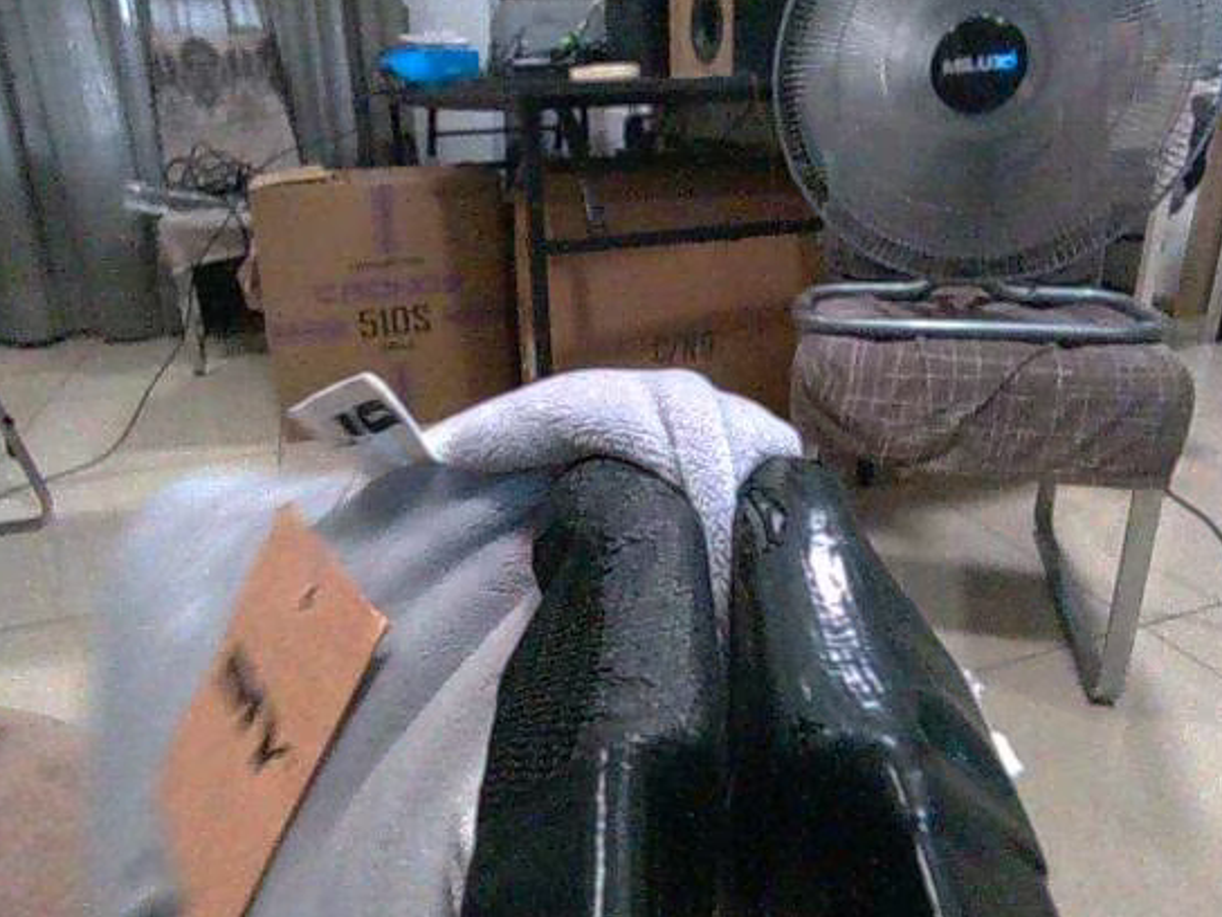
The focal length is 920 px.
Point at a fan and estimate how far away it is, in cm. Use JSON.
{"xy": [1005, 68], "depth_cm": 91.1}
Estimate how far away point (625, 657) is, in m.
0.063
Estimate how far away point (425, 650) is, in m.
0.107
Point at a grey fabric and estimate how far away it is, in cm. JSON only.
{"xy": [623, 421], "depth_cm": 8.8}
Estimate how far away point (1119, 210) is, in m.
0.983
